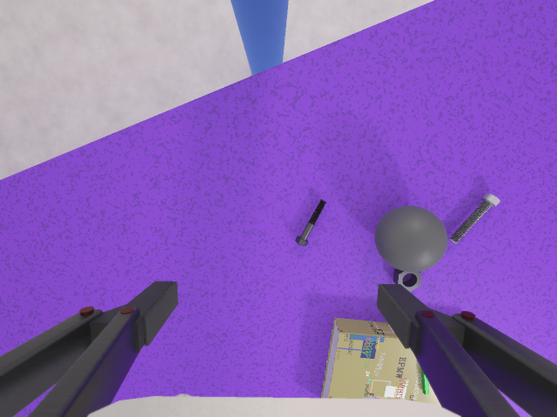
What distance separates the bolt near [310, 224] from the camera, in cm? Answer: about 30.9 cm
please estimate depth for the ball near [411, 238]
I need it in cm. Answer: about 25.8 cm
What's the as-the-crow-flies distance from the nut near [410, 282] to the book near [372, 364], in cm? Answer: about 10.2 cm
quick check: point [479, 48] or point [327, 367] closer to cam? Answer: point [479, 48]
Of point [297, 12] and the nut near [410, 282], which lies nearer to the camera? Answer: the nut near [410, 282]
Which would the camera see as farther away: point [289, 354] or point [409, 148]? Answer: point [289, 354]
